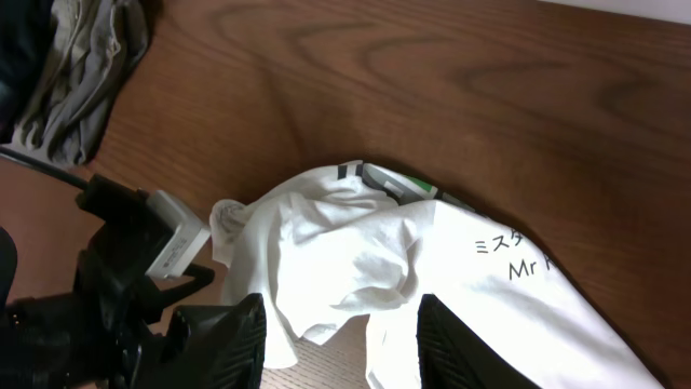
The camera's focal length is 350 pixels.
> Moving forward 3 inches along where it's aimed, does the hand stay short of the white cloth near [341, 250]? Answer in JSON.
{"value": true}
